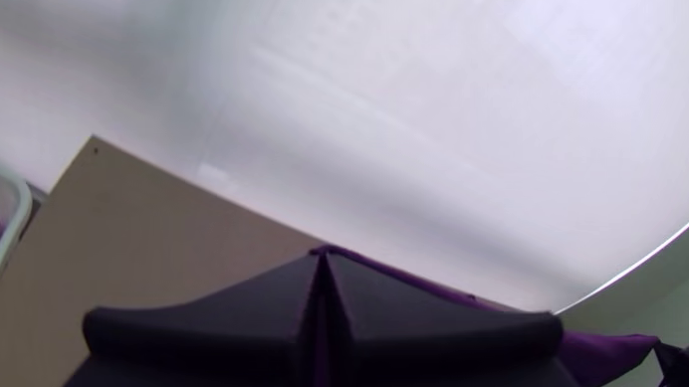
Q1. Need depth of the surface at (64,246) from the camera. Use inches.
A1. 13

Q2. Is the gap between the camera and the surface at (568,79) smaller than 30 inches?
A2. yes

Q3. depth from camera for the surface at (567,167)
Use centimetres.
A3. 52

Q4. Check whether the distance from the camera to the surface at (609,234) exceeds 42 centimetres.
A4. yes

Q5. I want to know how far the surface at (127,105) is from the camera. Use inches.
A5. 17

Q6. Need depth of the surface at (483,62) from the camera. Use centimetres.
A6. 39

